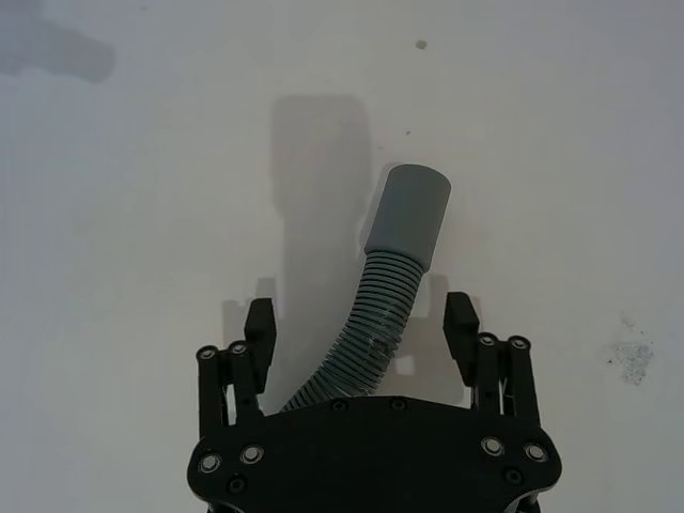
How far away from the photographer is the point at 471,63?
0.225 meters

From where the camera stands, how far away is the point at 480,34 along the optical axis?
229mm

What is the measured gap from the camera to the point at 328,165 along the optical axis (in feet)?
0.709

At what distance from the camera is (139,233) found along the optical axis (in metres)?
0.217

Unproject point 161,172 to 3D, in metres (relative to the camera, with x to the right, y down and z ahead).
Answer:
(-0.097, -0.045, 0.223)

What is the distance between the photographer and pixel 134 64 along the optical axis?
0.240 metres

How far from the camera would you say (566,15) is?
0.228 metres

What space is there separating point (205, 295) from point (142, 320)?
0.034m

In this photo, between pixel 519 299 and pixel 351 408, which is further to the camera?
pixel 519 299

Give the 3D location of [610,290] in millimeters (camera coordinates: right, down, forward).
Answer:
(124, 16, 194)

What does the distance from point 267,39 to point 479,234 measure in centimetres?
16.0

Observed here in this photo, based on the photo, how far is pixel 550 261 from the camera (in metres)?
0.198

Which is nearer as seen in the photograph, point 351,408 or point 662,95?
point 351,408

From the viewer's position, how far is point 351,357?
0.543ft

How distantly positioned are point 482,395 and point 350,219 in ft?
0.349

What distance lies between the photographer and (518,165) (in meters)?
0.209

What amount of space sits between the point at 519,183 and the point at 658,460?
135 mm

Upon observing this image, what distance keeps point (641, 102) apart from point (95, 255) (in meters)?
0.293

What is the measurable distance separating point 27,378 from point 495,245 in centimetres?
23.8

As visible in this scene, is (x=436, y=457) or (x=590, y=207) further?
(x=590, y=207)

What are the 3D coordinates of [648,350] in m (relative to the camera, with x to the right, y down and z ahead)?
(0.137, 0.042, 0.187)
